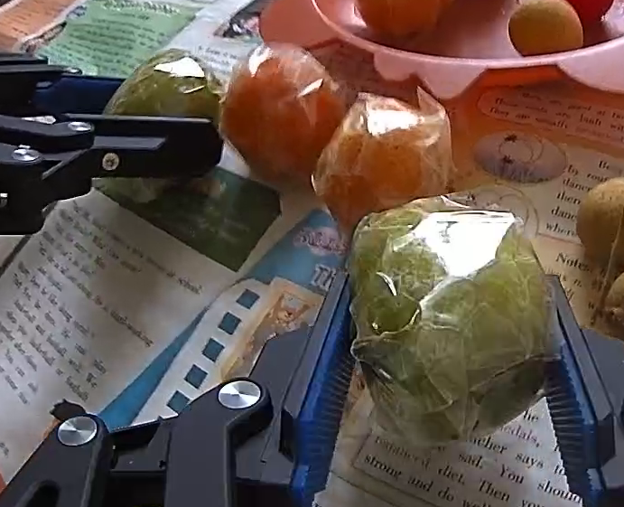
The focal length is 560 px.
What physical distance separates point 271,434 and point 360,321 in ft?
0.090

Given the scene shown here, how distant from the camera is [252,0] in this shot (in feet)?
0.866

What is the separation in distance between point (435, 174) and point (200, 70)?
9.2 cm

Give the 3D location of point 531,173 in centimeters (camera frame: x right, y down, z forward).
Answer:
(6.7, -2.4, 15.8)

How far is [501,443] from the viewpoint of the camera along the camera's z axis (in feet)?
0.400

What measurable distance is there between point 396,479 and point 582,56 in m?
0.130

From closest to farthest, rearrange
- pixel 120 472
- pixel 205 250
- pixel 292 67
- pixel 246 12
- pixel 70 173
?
pixel 120 472
pixel 70 173
pixel 292 67
pixel 205 250
pixel 246 12

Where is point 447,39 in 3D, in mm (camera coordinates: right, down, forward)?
(52, -84, 201)

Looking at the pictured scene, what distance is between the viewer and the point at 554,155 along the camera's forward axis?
6.24 inches

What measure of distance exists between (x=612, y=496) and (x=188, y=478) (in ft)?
0.184

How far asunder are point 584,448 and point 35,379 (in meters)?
0.173

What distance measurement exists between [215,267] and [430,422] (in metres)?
0.104

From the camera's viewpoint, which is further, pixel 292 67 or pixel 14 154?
pixel 292 67

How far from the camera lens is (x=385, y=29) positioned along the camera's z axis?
0.648 ft

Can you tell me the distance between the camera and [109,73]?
0.268 meters

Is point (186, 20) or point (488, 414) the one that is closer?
point (488, 414)

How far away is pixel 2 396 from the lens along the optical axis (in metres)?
0.176

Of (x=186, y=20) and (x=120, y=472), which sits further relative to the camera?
(x=186, y=20)

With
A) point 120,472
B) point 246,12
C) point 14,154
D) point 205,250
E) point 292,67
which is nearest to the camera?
point 120,472

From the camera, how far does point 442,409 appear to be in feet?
0.287

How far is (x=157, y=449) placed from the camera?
83 millimetres

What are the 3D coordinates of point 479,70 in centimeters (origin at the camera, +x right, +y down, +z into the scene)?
(4.9, -5.4, 15.2)

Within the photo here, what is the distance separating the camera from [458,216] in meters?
0.105
